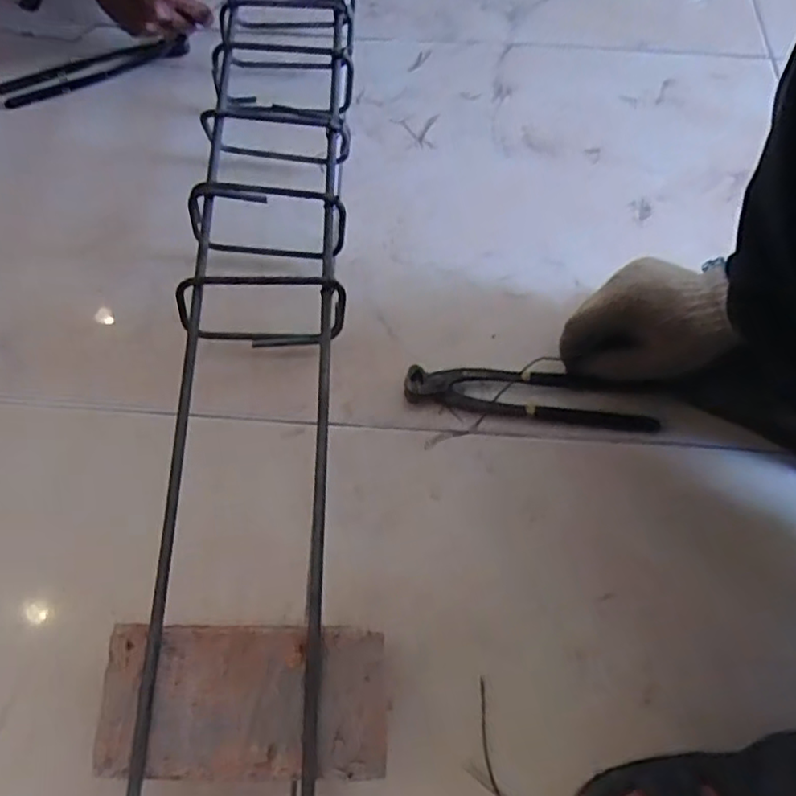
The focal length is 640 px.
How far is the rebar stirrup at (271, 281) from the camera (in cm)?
54.2
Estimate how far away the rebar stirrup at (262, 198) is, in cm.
59.1
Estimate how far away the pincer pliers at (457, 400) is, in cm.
57.9
